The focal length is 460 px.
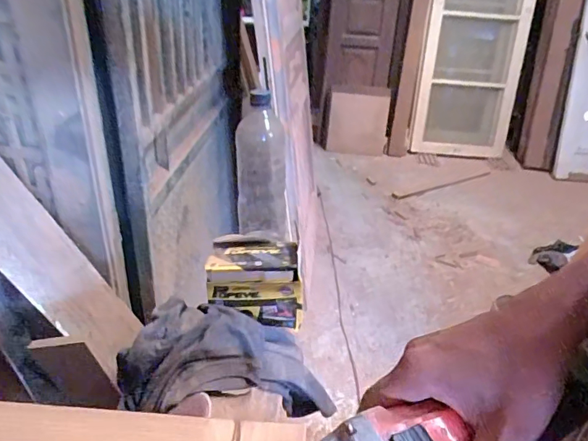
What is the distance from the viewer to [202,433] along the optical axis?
0.47 m

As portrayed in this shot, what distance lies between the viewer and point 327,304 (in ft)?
7.22

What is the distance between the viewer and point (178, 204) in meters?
1.42

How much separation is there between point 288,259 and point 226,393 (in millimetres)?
208

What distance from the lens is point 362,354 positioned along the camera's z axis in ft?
6.17

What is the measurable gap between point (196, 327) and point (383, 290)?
1.87 m

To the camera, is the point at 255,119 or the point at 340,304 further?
the point at 340,304

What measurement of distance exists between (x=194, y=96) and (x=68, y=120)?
66.3 cm

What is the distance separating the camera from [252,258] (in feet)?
2.26

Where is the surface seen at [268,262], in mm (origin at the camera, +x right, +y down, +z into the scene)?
(-37, 62, 673)

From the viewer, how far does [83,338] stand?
0.74 m

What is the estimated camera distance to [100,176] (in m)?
0.96

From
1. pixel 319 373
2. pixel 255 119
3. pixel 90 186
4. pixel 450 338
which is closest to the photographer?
pixel 450 338

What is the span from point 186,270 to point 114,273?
521 mm

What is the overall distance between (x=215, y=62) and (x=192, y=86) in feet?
0.85

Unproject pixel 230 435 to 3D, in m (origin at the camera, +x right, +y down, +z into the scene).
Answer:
(-0.065, 0.222, 0.469)

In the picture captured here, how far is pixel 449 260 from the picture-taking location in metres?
2.73

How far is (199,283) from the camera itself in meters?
1.61

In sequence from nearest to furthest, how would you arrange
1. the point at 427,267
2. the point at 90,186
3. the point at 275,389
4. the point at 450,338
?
the point at 450,338 < the point at 275,389 < the point at 90,186 < the point at 427,267

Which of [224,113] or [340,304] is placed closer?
[224,113]

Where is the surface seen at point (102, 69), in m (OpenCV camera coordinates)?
(-0.371, -0.293, 0.886)

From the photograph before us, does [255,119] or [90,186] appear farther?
[90,186]

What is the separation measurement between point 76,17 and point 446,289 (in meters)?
2.15
